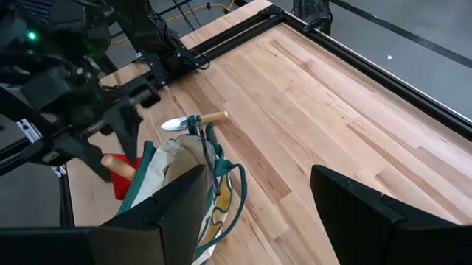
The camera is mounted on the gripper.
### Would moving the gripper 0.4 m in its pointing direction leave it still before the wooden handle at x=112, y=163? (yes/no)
No.

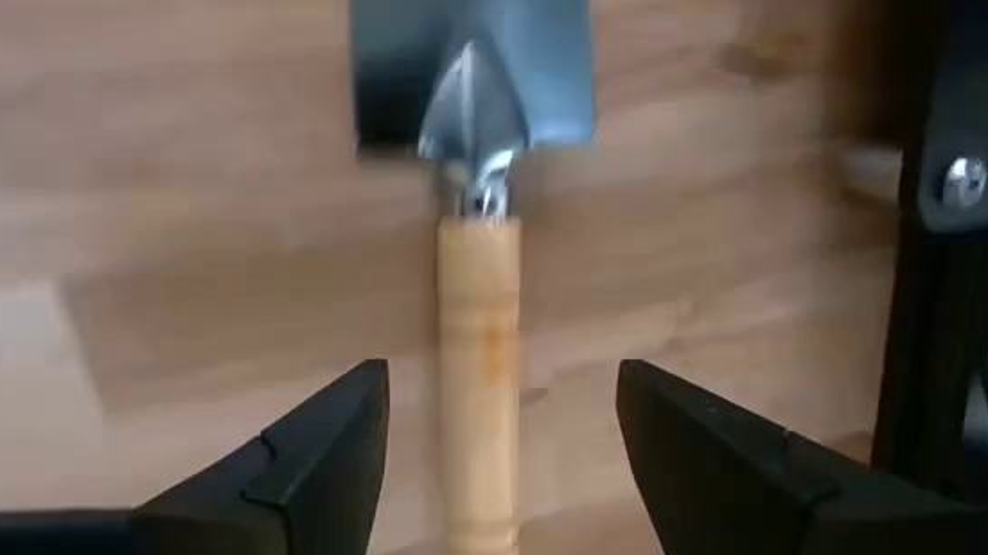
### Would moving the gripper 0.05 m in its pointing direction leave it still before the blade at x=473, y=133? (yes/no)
No.

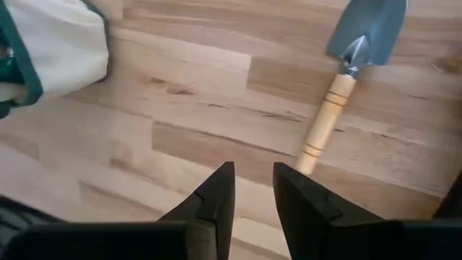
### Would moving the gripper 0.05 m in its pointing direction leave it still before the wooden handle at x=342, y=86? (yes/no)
Yes.

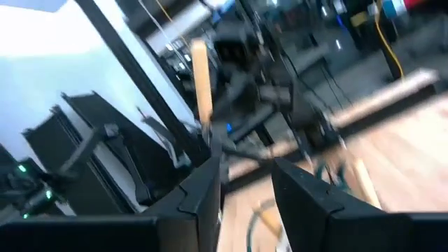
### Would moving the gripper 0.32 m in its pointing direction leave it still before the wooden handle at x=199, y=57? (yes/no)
No.

